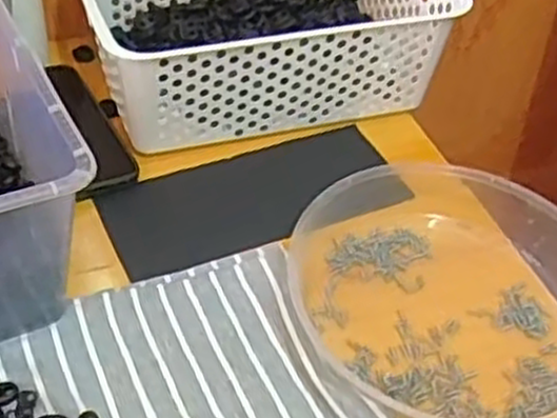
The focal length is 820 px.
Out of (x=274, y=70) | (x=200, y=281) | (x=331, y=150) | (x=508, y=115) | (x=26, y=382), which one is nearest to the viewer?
(x=26, y=382)

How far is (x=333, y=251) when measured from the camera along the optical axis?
0.627 meters

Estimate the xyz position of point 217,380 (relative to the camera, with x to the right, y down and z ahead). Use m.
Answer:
(-0.040, 0.113, 0.539)

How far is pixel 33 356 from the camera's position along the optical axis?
53.4 centimetres

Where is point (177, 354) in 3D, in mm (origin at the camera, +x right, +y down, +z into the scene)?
(-68, 98, 549)

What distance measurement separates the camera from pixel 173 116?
659 mm

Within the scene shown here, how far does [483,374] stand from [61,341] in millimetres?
286

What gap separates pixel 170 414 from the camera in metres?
0.515

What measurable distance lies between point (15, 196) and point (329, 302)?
0.247m

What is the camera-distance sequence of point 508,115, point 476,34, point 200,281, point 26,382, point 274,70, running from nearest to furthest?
point 26,382
point 200,281
point 274,70
point 476,34
point 508,115

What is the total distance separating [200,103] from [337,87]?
0.398 feet

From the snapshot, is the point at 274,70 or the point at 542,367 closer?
the point at 542,367

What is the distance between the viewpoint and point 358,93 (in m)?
0.717

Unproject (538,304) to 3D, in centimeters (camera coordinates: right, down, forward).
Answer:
(18.9, 7.0, 60.9)

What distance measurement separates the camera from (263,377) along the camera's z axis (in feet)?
1.785

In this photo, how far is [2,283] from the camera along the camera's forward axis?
0.551 meters

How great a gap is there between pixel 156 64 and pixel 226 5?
0.651 feet

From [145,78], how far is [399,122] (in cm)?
24.6

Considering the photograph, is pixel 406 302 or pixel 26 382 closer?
pixel 26 382

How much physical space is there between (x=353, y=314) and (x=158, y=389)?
15.1cm

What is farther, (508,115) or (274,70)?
(508,115)

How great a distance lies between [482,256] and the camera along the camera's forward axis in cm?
63.9

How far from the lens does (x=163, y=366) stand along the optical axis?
54.1cm
